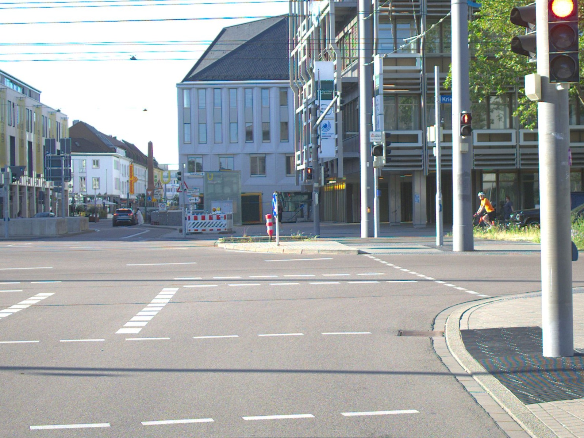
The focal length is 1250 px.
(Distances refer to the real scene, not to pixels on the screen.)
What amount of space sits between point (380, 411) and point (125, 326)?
6.11 meters

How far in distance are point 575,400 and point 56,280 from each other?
1445 cm

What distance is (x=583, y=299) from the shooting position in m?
17.5

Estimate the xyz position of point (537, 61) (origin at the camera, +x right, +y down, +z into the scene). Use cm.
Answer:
(1139, -730, 5800)

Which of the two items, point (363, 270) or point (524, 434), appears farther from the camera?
point (363, 270)

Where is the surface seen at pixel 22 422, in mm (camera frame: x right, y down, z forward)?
(-1807, 1354, 8424)

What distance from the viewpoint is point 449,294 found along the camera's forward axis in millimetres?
18904

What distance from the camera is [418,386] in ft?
32.7

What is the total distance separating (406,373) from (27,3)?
25.4m

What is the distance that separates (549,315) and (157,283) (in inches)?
325

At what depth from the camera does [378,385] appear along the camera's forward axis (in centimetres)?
994

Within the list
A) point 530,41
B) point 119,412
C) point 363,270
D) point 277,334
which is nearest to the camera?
point 119,412

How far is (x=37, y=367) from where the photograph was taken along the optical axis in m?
11.1

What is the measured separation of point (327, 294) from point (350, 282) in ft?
7.43

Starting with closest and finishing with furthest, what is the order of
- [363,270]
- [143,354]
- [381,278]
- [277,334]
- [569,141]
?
[143,354], [277,334], [381,278], [363,270], [569,141]

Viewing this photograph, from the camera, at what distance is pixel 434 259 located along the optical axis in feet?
86.9

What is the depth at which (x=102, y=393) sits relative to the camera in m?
9.60

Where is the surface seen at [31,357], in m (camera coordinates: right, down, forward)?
(-2.41, 1.27, 11.62)

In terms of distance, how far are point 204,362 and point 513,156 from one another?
56607 mm

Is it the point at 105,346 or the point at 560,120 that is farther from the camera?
the point at 560,120

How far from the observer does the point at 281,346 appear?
12541mm

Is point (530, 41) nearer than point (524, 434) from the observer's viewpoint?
No

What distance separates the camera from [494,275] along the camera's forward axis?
22618 mm
